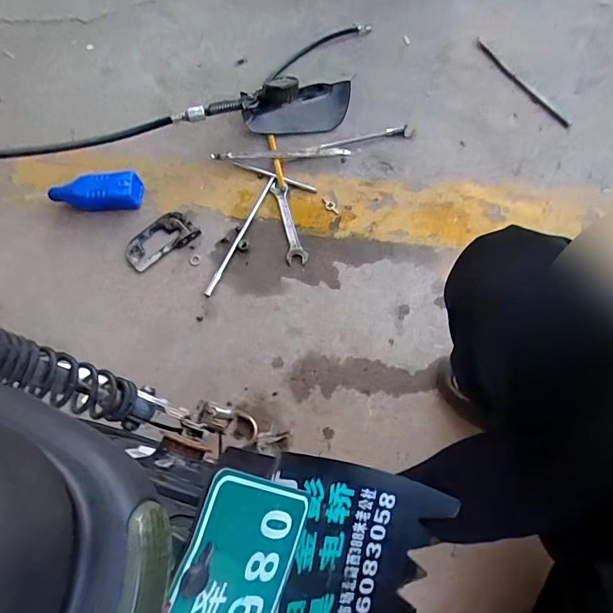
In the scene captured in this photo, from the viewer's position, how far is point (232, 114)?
2.941ft

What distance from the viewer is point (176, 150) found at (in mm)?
913

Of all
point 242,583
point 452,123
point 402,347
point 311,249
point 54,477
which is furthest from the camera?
point 452,123

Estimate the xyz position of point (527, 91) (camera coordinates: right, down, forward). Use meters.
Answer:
(0.470, -0.459, 0.929)

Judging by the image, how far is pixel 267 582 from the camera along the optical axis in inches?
10.19

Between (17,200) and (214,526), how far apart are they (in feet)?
3.005

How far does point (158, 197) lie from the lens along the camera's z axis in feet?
2.972

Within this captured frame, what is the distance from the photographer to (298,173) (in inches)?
35.41

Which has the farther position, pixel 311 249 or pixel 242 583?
pixel 311 249

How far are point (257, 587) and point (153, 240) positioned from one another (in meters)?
0.738

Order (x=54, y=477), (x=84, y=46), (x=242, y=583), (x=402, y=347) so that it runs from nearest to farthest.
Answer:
(x=54, y=477) → (x=242, y=583) → (x=402, y=347) → (x=84, y=46)

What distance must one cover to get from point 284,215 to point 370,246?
0.181 m

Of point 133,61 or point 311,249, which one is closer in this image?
point 311,249

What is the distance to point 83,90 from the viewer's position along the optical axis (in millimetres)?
1007

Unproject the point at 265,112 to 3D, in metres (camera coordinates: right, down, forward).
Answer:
(-0.086, -0.407, 0.915)

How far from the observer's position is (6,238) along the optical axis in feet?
2.759

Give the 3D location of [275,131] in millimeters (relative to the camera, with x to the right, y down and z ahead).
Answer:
(-67, -373, 930)

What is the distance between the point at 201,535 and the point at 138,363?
2.024 ft

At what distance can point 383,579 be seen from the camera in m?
0.434

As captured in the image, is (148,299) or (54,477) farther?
(148,299)

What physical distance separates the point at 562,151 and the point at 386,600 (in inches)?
34.56

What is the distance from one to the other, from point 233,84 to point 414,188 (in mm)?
473

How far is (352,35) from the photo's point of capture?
1048mm
